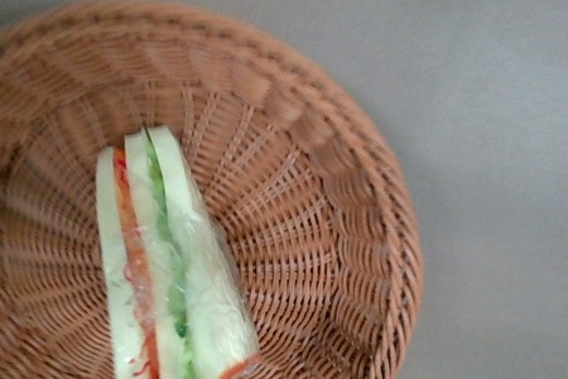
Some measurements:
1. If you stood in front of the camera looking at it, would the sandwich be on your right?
yes
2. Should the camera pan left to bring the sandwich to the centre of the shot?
yes
